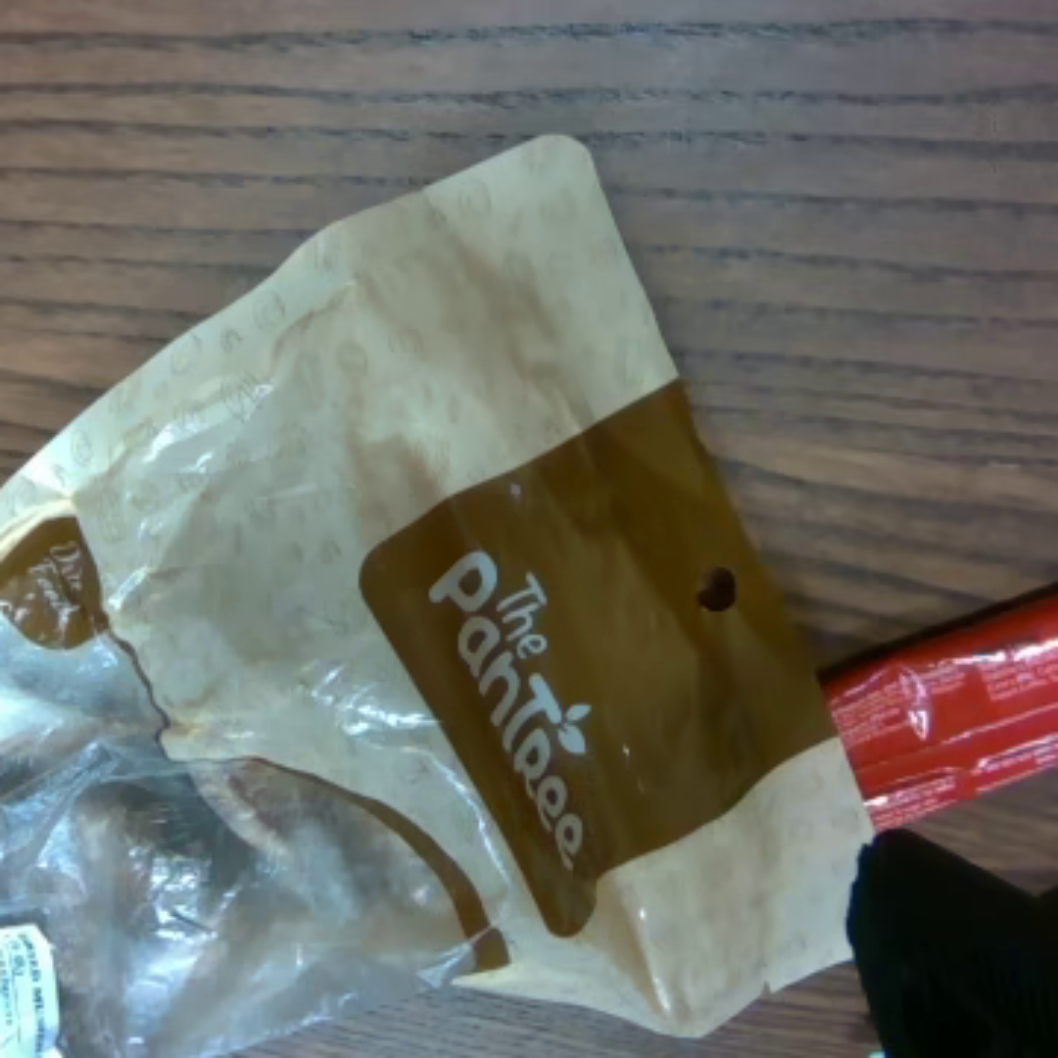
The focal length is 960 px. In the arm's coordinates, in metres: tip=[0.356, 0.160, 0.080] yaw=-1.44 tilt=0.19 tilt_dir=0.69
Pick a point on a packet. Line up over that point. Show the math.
Packet: pixel (327, 706)
Spot straight below the gripper: (434, 666)
Offset right in the image ≈ -0.017 m
Offset up in the image ≈ -0.008 m
Image right, in the arm's axes = (cos(yaw), sin(yaw)) = (cos(-1.44), sin(-1.44)) = (0.130, -0.991)
Image up, in the arm's axes = (-sin(yaw), cos(yaw)) = (0.991, 0.130)
Move = offset right * image right + offset up * image up = -0.017 * (0.130, -0.991) + (-0.008) * (0.991, 0.130) = (-0.010, 0.016) m
Target = tip + move = (0.356, 0.160) + (-0.010, 0.016) = (0.346, 0.176) m
Length of the move = sqrt((-0.010)^2 + 0.016^2) = 0.019 m
Lined up to begin with (within 0.02 m)? 0.019 < 0.02, so yes
